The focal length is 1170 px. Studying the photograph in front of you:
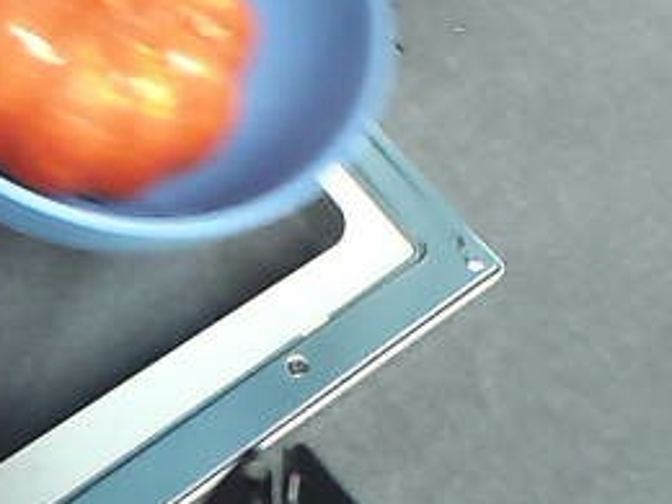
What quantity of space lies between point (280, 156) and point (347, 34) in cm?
4.5

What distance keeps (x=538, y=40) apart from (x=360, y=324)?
0.642 feet

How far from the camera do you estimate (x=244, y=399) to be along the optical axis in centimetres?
35.9

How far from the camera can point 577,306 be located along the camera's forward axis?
45.5 cm

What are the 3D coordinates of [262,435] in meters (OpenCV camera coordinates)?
(-0.022, 0.055, 0.354)

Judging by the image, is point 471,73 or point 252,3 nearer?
point 252,3

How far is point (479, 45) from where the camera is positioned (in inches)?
19.90

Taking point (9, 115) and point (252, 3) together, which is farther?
point (252, 3)

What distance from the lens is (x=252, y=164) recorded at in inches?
12.96

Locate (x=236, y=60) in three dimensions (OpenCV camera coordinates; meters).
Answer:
(-0.028, -0.054, 0.326)

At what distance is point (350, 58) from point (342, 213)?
81 millimetres

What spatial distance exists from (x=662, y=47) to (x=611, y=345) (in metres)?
0.159

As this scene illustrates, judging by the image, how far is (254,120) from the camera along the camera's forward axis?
1.123 ft

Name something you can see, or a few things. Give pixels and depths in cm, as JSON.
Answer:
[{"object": "blue bowl", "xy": [311, 47], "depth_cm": 34.8}, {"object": "orange pumpkin", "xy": [81, 37], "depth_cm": 29.0}]

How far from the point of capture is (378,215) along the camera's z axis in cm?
40.7

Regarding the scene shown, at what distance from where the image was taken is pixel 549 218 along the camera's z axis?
0.471 metres

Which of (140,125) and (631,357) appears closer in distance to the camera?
(140,125)

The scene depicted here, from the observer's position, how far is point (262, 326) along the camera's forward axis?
374 millimetres
